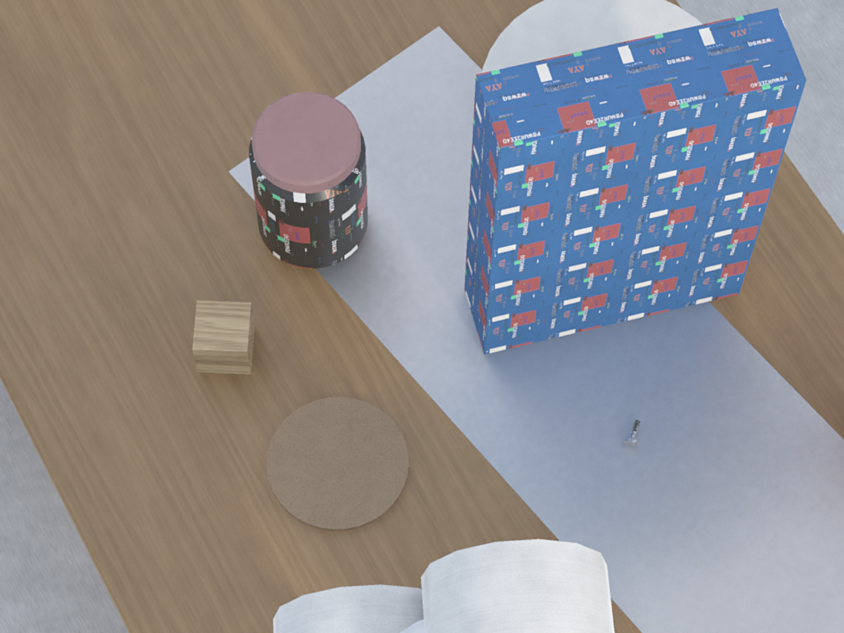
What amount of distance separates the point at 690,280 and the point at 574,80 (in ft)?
0.884

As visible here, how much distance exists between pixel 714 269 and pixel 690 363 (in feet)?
0.242

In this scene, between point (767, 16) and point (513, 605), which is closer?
point (513, 605)

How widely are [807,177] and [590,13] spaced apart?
1.072m

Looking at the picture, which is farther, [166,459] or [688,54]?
[166,459]

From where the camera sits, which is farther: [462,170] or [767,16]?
[462,170]

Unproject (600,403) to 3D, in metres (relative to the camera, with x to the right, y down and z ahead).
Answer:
(0.128, 0.062, 1.523)

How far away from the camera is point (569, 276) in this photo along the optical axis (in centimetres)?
145.7

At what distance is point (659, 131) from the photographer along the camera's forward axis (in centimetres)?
130.6

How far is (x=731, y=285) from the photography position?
1.544 m

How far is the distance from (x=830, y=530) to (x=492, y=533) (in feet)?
0.771

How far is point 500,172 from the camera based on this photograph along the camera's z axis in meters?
1.300

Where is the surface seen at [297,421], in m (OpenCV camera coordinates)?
(-0.089, 0.075, 1.512)

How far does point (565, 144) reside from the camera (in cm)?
129.0

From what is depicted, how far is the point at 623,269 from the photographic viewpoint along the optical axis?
147.1 centimetres

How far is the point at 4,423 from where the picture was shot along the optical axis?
2.513 meters

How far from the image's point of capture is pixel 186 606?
1.456 m
